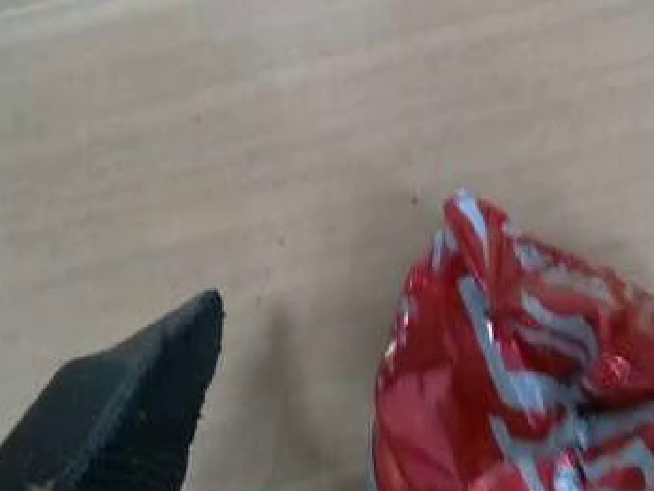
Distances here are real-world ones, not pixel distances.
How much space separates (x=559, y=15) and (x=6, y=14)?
0.586 feet

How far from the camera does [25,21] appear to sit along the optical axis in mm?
214

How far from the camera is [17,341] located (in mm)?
174

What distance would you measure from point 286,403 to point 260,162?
5.5 centimetres

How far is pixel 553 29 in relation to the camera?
0.182 m

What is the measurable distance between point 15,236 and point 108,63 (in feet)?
0.160

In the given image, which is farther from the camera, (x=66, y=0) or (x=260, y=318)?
(x=66, y=0)

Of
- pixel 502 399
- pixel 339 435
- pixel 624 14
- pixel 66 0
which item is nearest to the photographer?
pixel 502 399

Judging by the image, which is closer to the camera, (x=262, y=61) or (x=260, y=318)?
(x=260, y=318)

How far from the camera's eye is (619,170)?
0.533 ft

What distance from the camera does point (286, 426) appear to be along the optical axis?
0.501 ft

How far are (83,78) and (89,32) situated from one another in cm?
1.3

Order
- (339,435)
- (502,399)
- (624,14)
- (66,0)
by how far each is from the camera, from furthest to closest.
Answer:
1. (66,0)
2. (624,14)
3. (339,435)
4. (502,399)

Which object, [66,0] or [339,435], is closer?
[339,435]

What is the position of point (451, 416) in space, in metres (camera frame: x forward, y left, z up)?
(0.102, -0.022, -0.022)

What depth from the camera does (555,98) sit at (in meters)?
0.174

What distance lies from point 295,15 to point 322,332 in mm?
82

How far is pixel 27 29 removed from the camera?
21.3 centimetres

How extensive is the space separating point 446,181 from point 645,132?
59mm

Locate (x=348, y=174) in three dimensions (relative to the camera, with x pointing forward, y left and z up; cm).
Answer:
(17.6, -0.7, 1.5)

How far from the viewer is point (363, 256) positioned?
16.6 centimetres

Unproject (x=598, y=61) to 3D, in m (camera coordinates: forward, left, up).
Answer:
(0.176, -0.082, 0.042)

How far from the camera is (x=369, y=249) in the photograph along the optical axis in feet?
0.545
